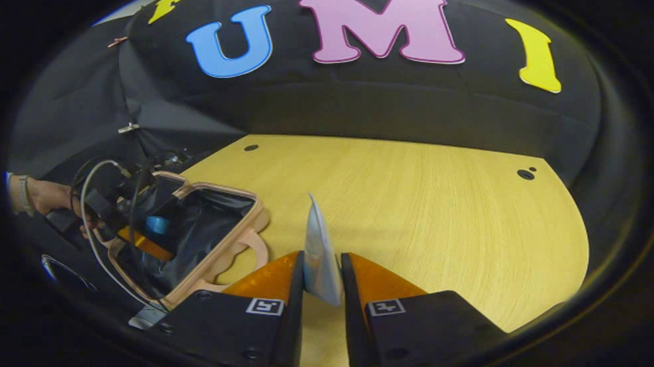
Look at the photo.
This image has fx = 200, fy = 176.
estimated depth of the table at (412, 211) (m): 0.344
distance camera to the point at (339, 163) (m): 0.520
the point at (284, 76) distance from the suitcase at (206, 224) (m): 0.508
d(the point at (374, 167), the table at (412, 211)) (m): 0.178
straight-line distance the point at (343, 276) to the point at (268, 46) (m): 0.641
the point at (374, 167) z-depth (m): 0.485
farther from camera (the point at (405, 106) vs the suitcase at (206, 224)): point at (405, 106)
